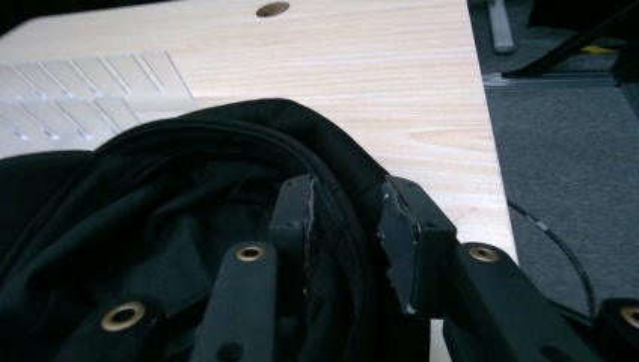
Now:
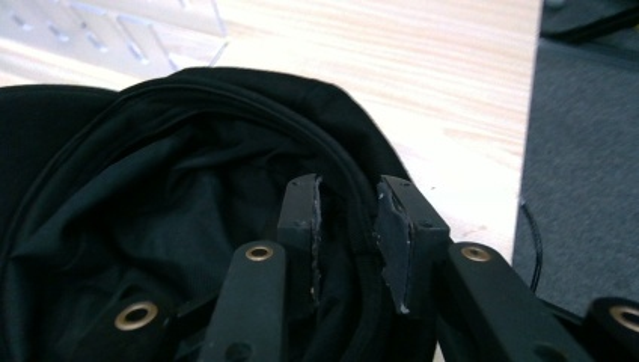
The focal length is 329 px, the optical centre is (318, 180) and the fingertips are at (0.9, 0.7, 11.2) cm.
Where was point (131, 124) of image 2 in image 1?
[106, 179]
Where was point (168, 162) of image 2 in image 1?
[144, 211]
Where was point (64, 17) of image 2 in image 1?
[53, 116]
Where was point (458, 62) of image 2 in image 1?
[410, 80]
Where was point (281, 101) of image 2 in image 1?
[236, 118]
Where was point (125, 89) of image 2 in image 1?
[98, 148]
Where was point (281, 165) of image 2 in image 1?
[255, 192]
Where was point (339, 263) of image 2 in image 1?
[323, 262]
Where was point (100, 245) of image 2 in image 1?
[77, 302]
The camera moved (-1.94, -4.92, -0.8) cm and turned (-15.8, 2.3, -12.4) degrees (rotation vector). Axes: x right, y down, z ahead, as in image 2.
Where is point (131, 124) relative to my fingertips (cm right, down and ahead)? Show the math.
Same point in image 1: (106, 179)
Lens distortion: small
With the camera's turn undone = (106, 179) rotated by (15.8, -2.3, 12.4) degrees = (89, 33)
Parallax in y = 33 − 124 = -91 px
Pixels from centre = 33 − 180 = -147 px
Depth = (focal length × move down − pixels from centre × move ahead) ÷ parallax = (329 × (-4.92) − (-147) × (-0.8)) ÷ (-91) = (-1618.68 − 117.6) ÷ (-91) = -1736.28 ÷ (-91) = 19.1 cm
Right of the camera ≈ -11.0 cm
Down from the camera ≈ -3.3 cm
From the fingertips = (right, down, depth) − fingertips = (-11.0, -3.3, 19.1) − (0.9, 0.7, 11.2) = (-11.9, -4.0, 7.9) cm
Between the fingers? no
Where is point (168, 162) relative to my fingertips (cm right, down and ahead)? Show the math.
Same point in image 1: (144, 211)
Lens distortion: small
With the camera's turn undone = (144, 211) rotated by (15.8, -2.3, 12.4) degrees = (129, 78)
Parallax in y = 78 − 162 = -84 px
Pixels from centre = 78 − 180 = -102 px
Depth = (focal length × move down − pixels from centre × move ahead) ÷ parallax = (329 × (-4.92) − (-102) × (-0.8)) ÷ (-84) = (-1618.68 − 81.6) ÷ (-84) = -1700.28 ÷ (-84) = 20.2 cm
Right of the camera = (x − centre x) × depth ÷ focal length = (168 − 318) × 20.2 ÷ 329 = -9.2 cm
Down from the camera = (y − centre y) × depth ÷ focal length = (162 − 180) × 20.2 ÷ 329 = -1.1 cm
From the fingertips = (right, down, depth) − fingertips = (-9.2, -1.1, 20.2) − (0.9, 0.7, 11.2) = (-10.1, -1.8, 9.0) cm
Between the fingers? no
